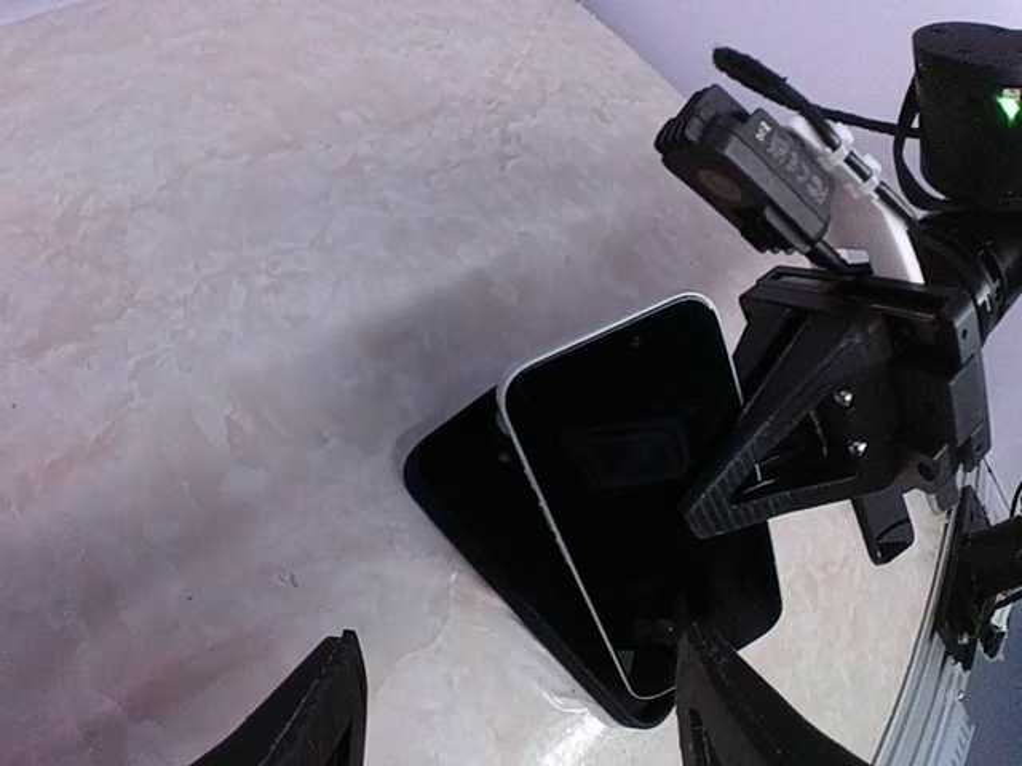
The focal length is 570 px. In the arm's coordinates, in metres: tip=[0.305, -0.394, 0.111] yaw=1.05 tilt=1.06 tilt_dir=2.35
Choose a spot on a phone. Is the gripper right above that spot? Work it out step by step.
Phone: pixel (615, 418)
Where the gripper would land: (390, 675)
Offset right in the picture ≈ 0.043 m
Offset up in the picture ≈ 0.070 m
Picture right, in the arm's axes = (cos(yaw), sin(yaw)) = (cos(1.05), sin(1.05)) = (0.498, 0.867)
Picture up, in the arm's axes = (-sin(yaw), cos(yaw)) = (-0.867, 0.498)
Move = offset right × picture right + offset up × picture up = 0.043 × (0.498, 0.867) + 0.070 × (-0.867, 0.498) = (-0.039, 0.072) m
Goal = tip + move = (0.305, -0.394) + (-0.039, 0.072) = (0.266, -0.322) m
Length of the move = √((-0.039)² + 0.072²) = 0.082 m
Lined up (within 0.02 m)? 0.082 ≥ 0.02, so no
